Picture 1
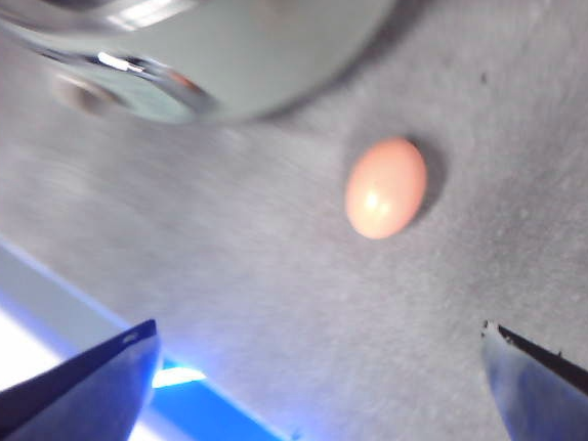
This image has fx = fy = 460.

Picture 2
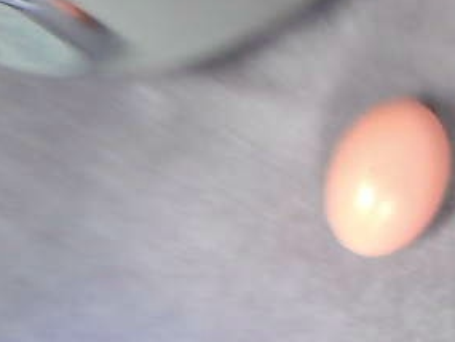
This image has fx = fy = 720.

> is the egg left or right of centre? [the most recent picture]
right
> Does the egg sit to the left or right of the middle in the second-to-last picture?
right
